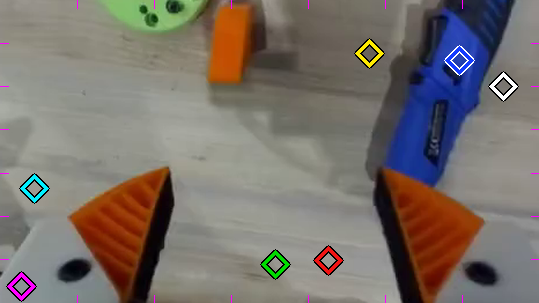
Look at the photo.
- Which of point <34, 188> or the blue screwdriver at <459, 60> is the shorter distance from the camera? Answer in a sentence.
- In the comparison between point <34, 188> and the blue screwdriver at <459, 60>, the closer to the camera is the blue screwdriver at <459, 60>.
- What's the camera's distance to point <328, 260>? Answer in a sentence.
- The camera's distance to point <328, 260> comes out to 42.0 centimeters.
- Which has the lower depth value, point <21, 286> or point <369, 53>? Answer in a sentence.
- Between point <369, 53> and point <21, 286>, the nearer to the camera turns out to be point <21, 286>.
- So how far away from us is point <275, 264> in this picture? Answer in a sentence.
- Relative to the camera, point <275, 264> sits at a depth of 42.6 centimeters.
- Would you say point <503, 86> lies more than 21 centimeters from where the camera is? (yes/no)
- Yes.
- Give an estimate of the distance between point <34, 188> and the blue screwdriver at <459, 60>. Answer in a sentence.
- The real-world distance between point <34, 188> and the blue screwdriver at <459, 60> is approximately 38.4 centimeters.
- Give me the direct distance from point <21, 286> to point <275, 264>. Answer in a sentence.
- The distance of point <21, 286> from point <275, 264> is about 32.9 centimeters.
